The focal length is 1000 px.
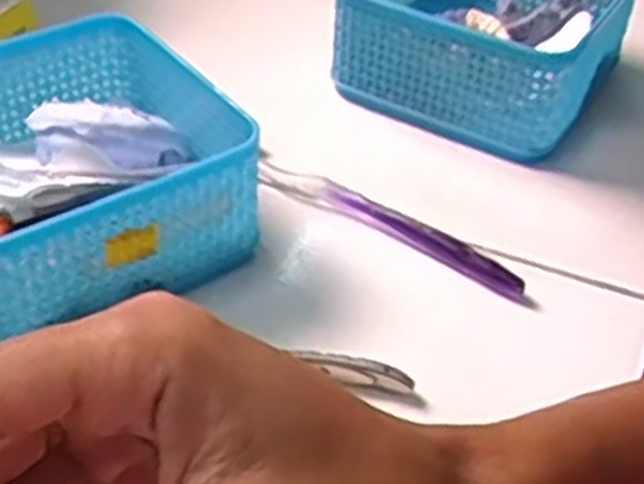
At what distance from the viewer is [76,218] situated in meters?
0.366

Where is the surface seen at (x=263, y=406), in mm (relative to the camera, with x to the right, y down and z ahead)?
(-12, 34, 208)

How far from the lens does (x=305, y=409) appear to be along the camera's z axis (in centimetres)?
21.4

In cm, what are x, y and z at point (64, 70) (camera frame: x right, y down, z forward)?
(-12.3, -8.2, 47.4)

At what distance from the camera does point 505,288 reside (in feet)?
1.410

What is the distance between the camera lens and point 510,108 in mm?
488

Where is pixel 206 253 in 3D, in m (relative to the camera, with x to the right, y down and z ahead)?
(-0.049, 0.005, 0.419)

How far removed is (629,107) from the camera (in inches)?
21.27

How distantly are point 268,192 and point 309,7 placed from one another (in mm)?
195

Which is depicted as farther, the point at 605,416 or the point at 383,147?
the point at 383,147

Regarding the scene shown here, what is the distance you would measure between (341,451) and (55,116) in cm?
26.3

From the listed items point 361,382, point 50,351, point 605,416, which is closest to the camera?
point 50,351

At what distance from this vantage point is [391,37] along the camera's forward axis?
19.61 inches

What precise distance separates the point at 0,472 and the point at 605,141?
0.400 m

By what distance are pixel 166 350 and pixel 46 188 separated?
0.204m

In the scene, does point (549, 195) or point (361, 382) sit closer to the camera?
point (361, 382)

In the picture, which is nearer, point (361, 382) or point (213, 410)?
point (213, 410)

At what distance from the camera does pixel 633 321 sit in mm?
429

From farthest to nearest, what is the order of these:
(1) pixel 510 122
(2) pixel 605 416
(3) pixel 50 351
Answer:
(1) pixel 510 122 > (2) pixel 605 416 > (3) pixel 50 351

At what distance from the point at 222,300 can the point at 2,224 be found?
10.3 centimetres

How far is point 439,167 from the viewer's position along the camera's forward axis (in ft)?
1.690

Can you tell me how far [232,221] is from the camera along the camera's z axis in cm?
41.6

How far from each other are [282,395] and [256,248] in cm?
23.0
